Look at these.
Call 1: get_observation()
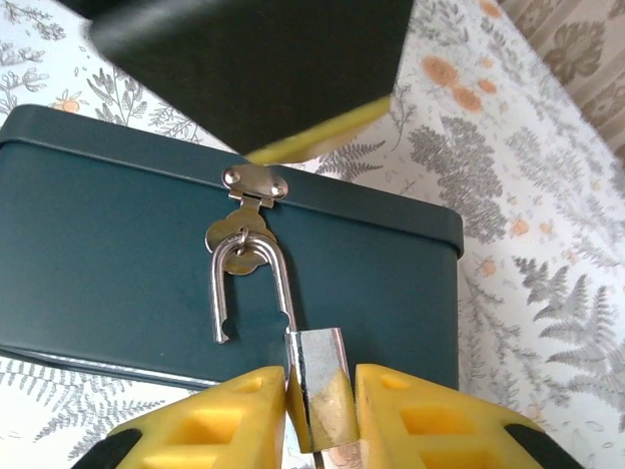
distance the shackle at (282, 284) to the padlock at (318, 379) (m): 0.038
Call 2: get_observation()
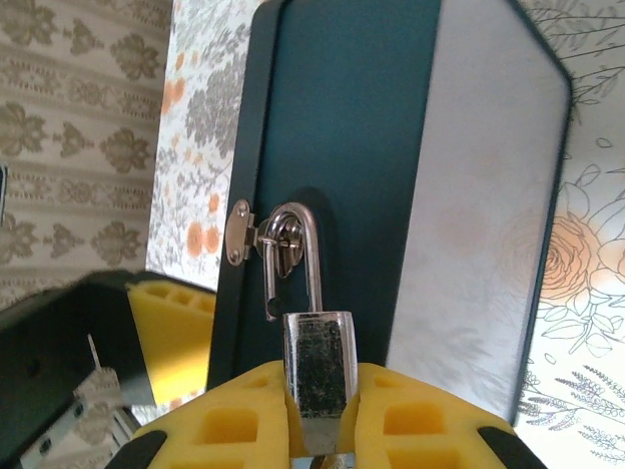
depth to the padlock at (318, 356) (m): 0.076
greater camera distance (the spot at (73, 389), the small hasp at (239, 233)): spot at (73, 389)
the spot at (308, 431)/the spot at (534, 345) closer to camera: spot at (308, 431)
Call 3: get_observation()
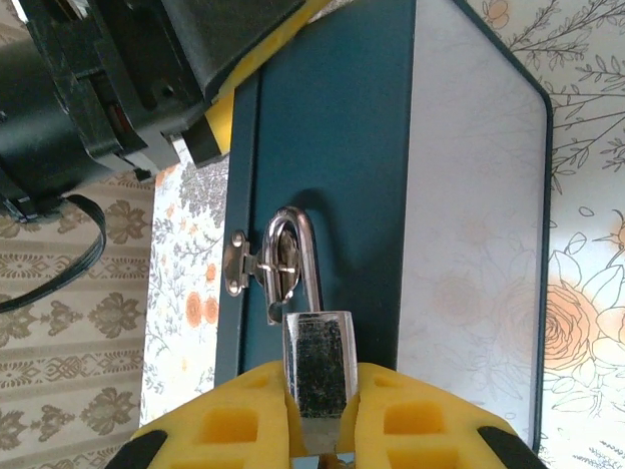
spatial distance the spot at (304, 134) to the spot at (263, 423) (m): 0.082
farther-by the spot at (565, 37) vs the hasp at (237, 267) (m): 0.053
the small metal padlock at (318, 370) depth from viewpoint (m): 0.076
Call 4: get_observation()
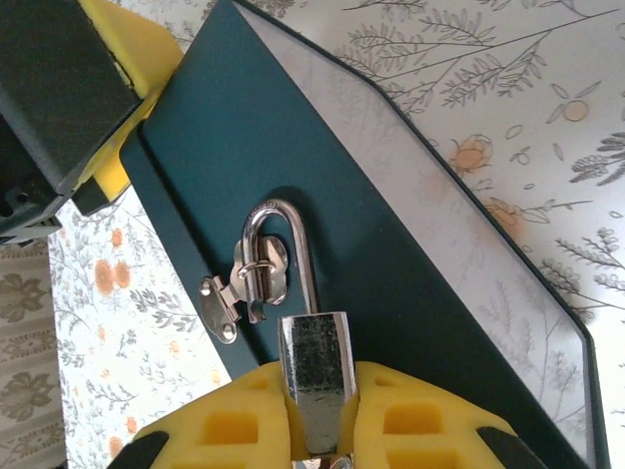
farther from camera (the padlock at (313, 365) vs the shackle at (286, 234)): shackle
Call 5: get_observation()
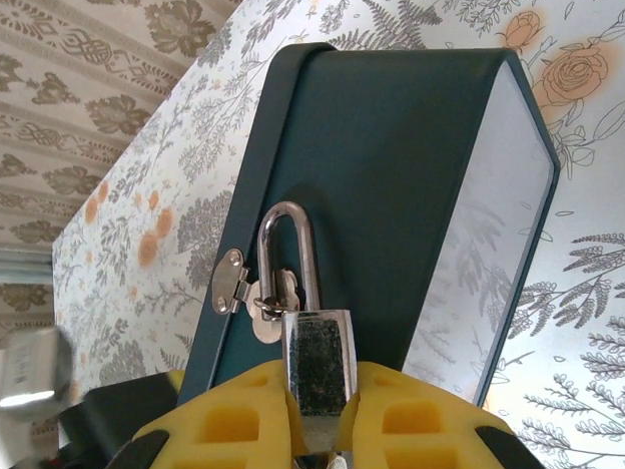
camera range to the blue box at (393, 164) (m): 0.096
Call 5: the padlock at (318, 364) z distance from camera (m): 0.073
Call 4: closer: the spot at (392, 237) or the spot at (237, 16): spot at (392, 237)
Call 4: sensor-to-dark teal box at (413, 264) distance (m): 0.094
